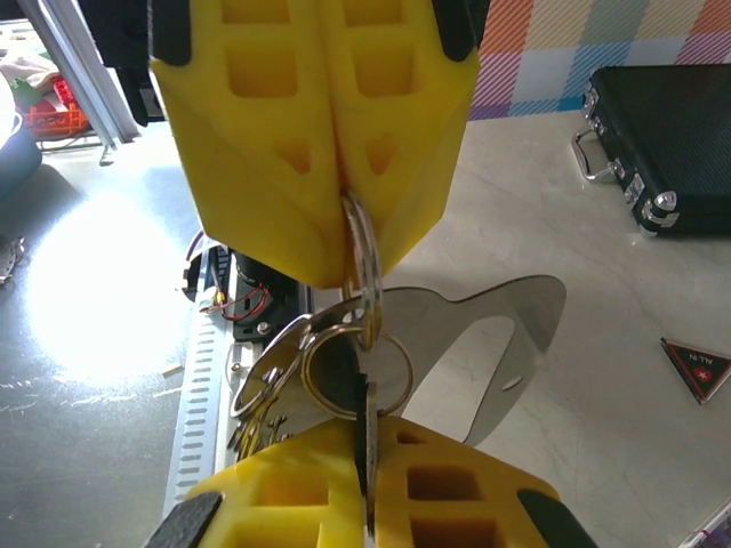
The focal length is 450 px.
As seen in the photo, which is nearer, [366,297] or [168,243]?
[366,297]

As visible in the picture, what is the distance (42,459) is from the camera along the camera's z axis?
0.408 meters

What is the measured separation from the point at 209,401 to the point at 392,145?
427 millimetres

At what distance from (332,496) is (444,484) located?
2.0 centimetres

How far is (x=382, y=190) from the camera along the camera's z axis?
0.204 feet

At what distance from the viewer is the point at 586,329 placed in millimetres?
466

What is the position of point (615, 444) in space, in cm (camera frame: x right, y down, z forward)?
(22.6, 15.0, 39.4)

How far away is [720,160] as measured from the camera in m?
0.519

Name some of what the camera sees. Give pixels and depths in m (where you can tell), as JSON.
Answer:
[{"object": "keyring", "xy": [363, 254]}, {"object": "flat metal plate", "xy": [508, 325]}, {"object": "small key", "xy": [366, 403], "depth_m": 0.080}, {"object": "red-and-black triangle", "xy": [697, 368], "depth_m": 0.426}, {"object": "black case", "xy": [669, 137], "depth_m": 0.549}]

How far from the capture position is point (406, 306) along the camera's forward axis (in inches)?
5.09

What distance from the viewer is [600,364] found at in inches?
17.35

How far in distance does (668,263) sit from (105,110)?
79.1 cm

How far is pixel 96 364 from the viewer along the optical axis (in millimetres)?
467

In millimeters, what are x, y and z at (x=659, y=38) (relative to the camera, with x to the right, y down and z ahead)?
(466, -369, 692)

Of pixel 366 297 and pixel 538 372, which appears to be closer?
pixel 366 297

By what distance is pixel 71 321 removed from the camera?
1.649ft

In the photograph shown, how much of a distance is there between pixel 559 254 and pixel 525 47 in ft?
1.165

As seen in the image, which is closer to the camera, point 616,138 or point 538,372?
point 538,372
